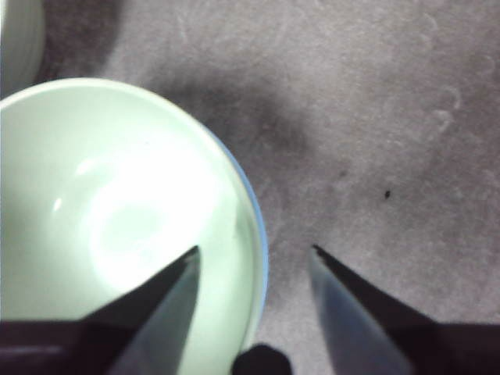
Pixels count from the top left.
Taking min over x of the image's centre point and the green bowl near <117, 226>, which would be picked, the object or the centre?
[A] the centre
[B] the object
B
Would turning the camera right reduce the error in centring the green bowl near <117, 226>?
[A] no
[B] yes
A
